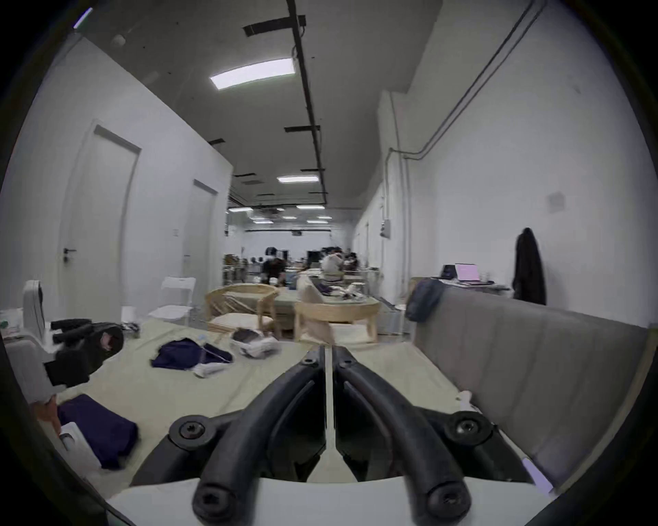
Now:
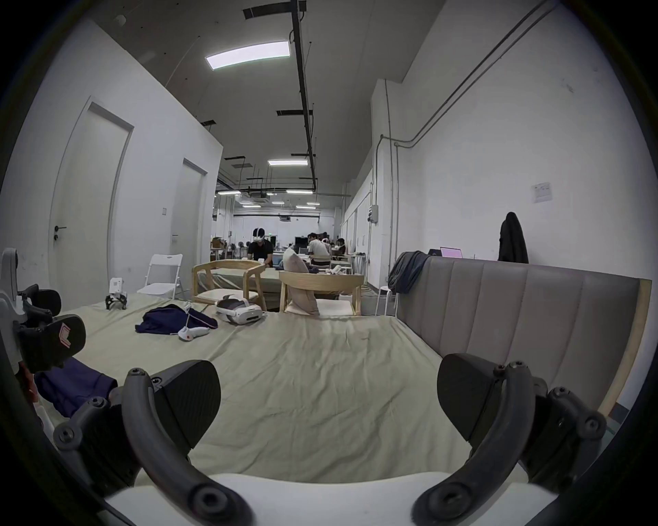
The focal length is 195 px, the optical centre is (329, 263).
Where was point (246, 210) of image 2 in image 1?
[258, 225]
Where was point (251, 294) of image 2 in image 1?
[265, 319]
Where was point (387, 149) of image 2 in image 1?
[396, 162]
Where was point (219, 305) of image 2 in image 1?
[234, 337]
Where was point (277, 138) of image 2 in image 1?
[285, 154]
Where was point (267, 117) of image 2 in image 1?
[275, 134]
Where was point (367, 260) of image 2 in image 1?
[381, 274]
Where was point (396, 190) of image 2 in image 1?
[407, 204]
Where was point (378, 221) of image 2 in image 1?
[390, 236]
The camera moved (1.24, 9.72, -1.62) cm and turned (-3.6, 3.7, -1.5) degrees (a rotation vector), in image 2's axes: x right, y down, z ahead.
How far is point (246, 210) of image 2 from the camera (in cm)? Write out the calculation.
In image 1: (258, 225)
Lens distortion: too large to triangulate
Depth ≈ 698.3 cm
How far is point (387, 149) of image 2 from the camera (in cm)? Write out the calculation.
In image 1: (396, 162)
Lens distortion: too large to triangulate
Depth ≈ 355.8 cm
